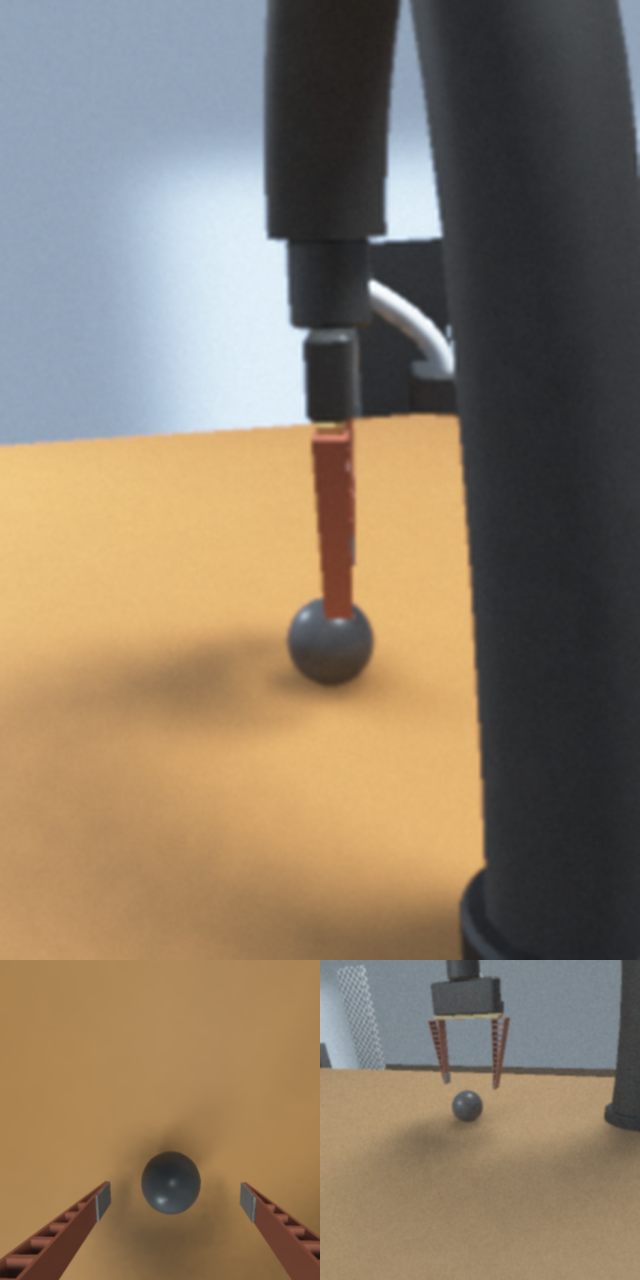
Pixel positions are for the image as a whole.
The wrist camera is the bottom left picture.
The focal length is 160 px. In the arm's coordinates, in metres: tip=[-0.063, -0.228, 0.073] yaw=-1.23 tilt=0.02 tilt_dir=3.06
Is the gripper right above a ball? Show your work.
Ball: pixel (171, 1183)
Spot straight below the gripper: (174, 1186)
Gap right in the picture ≈ -0.002 m
Gap up in the picture ≈ 0.002 m
Picture right, in the arm's axes = (cos(yaw), sin(yaw)) = (cos(-1.23), sin(-1.23)) = (0.334, -0.942)
Picture up, in the arm's axes = (-sin(yaw), cos(yaw)) = (0.942, 0.334)
Move = gap right * picture right + gap up * picture up = -0.002 * (0.334, -0.942) + 0.002 * (0.942, 0.334) = (0.001, 0.003) m
Target = tip + move = (-0.063, -0.228) + (0.001, 0.003) = (-0.062, -0.225) m
Distance to move = sqrt(0.001^2 + 0.003^2) = 0.003 m
Lined up (within 0.02 m)? 0.003 < 0.02, so yes
